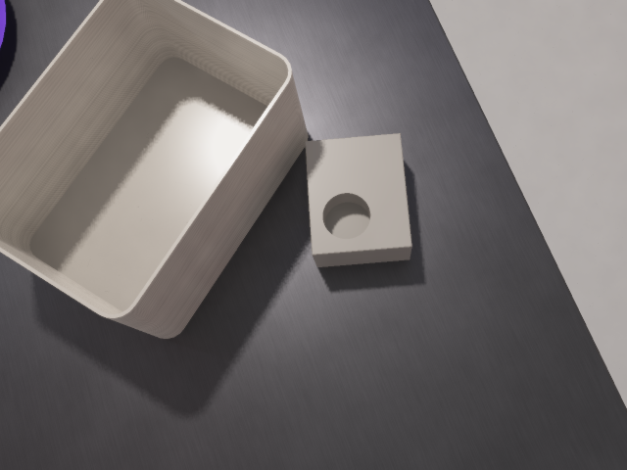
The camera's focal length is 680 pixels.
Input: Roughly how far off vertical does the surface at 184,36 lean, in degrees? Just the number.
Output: 0
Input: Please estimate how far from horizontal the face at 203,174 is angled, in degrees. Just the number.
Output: 0
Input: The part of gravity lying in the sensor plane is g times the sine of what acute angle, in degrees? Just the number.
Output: 16
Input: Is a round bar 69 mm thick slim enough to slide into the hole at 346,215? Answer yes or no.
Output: no
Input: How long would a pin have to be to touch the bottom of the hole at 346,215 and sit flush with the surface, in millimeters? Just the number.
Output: 20
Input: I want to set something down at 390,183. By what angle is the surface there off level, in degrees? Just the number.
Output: 0
